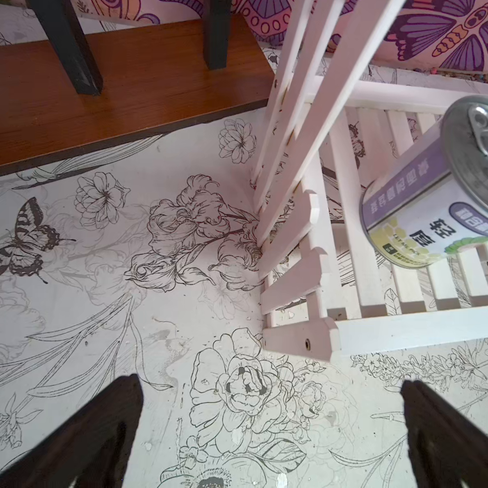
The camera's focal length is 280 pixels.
Find the distance between the white-green can at 458,183 and the camera.

about 13.4 centimetres

The white-green can at 458,183 sits on which side of the fingers, left or right?

right

What up/down adjustment of the end effector, in its own frame, centers it on the white-green can at 458,183?

up by 4.9 centimetres

